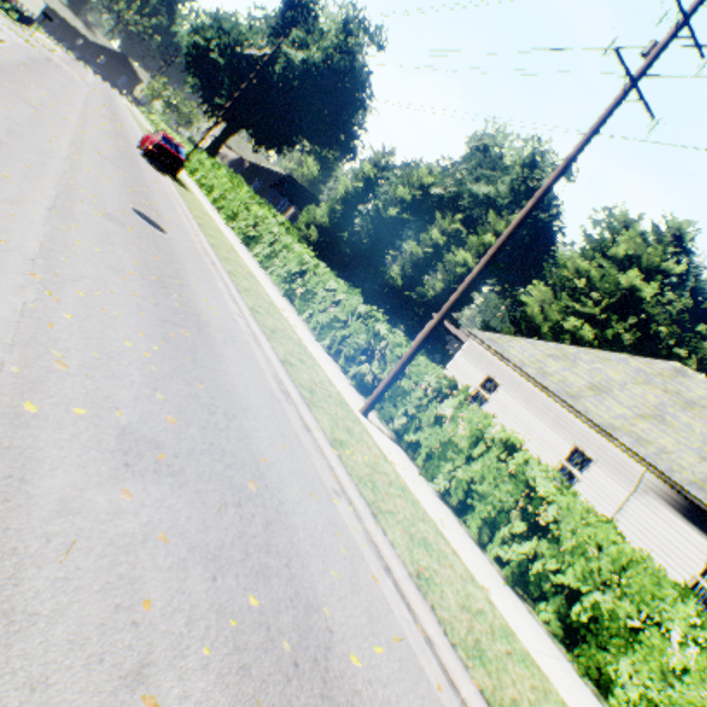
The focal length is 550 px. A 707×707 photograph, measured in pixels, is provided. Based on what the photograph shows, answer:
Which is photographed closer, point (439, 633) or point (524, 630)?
point (439, 633)

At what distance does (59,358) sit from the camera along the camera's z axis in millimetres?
5218

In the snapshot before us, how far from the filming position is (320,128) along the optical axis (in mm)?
63265

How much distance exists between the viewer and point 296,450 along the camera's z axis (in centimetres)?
767

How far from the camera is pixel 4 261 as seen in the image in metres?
6.06

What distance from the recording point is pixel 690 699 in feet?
22.2

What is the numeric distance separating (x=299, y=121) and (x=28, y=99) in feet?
145

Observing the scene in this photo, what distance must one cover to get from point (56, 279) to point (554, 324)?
4935cm

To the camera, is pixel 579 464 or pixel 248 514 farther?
pixel 579 464

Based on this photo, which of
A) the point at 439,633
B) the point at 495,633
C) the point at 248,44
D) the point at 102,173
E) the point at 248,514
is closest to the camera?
the point at 248,514

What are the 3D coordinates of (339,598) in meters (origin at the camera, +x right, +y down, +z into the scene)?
(-0.12, 2.15, 5.29)

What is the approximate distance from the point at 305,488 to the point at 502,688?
2.80m

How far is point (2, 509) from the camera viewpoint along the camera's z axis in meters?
3.40

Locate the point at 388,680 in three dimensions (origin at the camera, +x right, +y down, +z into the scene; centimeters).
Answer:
(28, 256, 479)

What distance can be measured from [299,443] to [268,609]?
143 inches

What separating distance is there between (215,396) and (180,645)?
390 cm

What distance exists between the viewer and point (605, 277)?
48223mm

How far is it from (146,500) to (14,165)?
8.03 metres

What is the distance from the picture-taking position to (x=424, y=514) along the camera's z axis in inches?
352

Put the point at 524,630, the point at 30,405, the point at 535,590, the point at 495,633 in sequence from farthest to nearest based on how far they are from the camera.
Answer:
1. the point at 535,590
2. the point at 524,630
3. the point at 495,633
4. the point at 30,405

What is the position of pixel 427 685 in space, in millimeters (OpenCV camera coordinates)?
(648, 2803, 5165)

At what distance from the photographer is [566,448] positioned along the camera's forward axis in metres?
19.5

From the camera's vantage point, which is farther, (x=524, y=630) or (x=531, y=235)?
(x=531, y=235)
